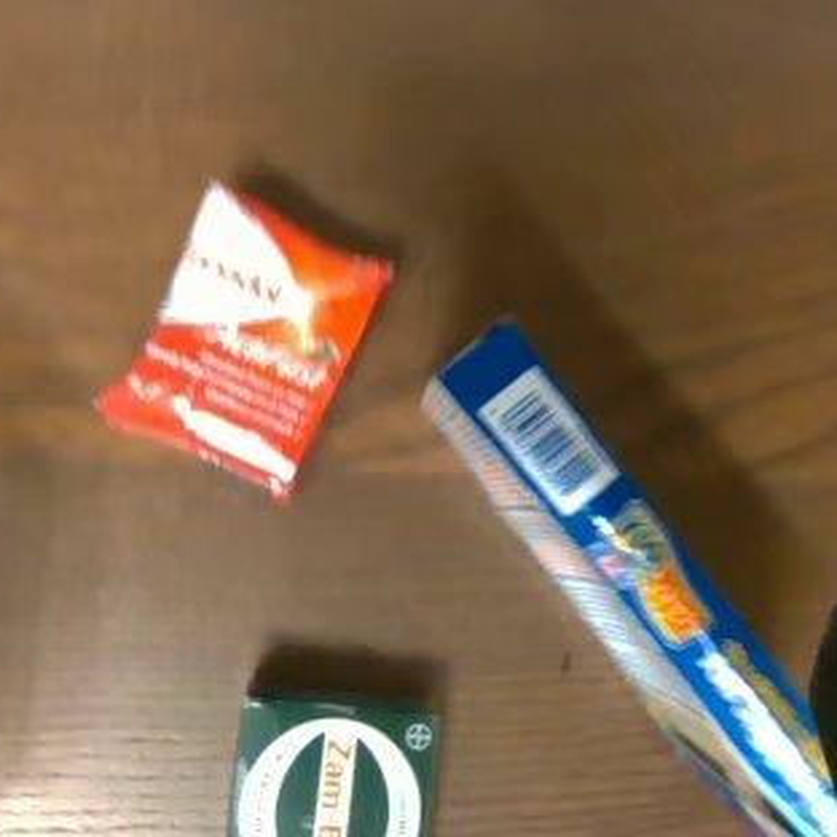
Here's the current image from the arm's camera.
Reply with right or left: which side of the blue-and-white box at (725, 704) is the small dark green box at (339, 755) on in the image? left
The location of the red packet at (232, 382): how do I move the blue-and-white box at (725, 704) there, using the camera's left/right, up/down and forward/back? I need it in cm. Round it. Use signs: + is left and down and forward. 13, -7, 7
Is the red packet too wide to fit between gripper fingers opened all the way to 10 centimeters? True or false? false
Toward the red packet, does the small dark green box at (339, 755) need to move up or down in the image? up
